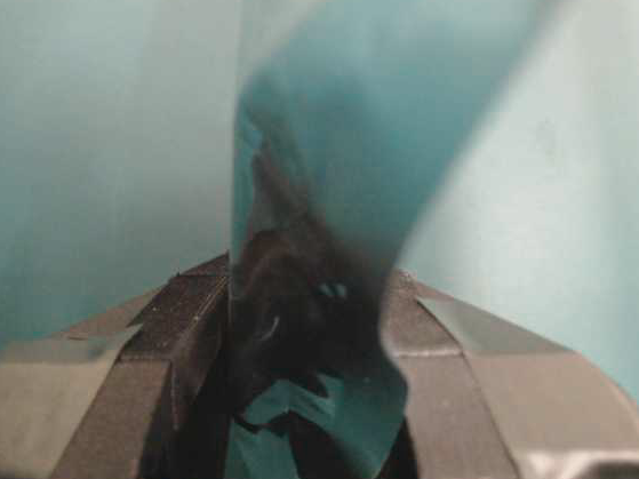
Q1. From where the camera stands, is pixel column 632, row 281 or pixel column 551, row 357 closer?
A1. Pixel column 551, row 357

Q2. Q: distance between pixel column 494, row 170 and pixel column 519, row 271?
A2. 27 mm

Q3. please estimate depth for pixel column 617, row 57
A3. 201 mm

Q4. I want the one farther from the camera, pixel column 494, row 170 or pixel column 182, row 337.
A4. Pixel column 494, row 170

